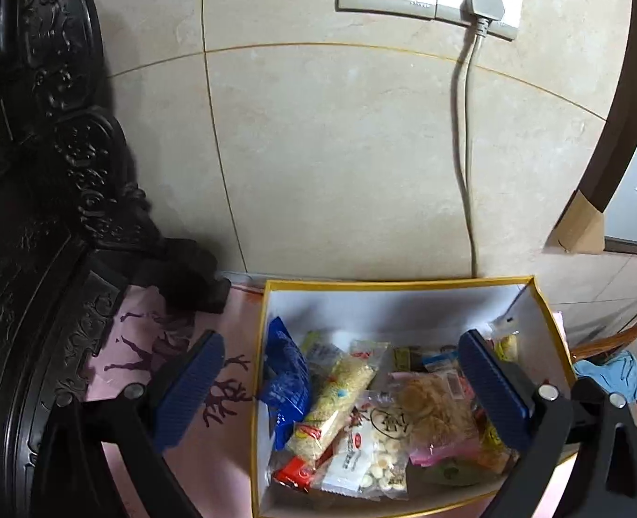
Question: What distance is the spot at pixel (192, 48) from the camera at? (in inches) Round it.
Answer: It's roughly 8 inches from the lens.

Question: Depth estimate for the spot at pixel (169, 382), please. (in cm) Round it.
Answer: About 8 centimetres from the camera.

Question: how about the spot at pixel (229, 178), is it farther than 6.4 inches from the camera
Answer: yes

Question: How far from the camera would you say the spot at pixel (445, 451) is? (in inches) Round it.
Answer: About 7 inches from the camera.

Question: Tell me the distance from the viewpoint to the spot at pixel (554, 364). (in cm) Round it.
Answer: Roughly 23 centimetres from the viewpoint.

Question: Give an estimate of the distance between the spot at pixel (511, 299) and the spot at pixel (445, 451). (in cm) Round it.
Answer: About 22 centimetres, straight-line.

